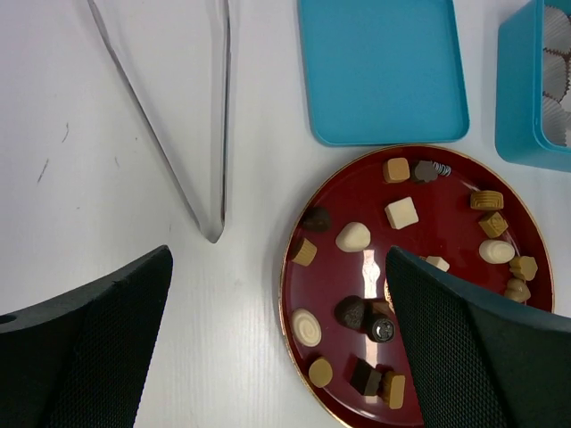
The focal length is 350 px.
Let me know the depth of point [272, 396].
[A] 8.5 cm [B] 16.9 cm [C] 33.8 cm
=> [C]
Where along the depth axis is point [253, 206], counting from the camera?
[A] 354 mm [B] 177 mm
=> [A]
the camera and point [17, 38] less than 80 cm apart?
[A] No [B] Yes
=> [B]
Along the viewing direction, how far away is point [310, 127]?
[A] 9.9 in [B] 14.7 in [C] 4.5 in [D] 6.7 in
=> [B]
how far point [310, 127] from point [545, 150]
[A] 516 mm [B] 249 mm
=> [B]
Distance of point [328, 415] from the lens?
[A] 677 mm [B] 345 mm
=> [B]
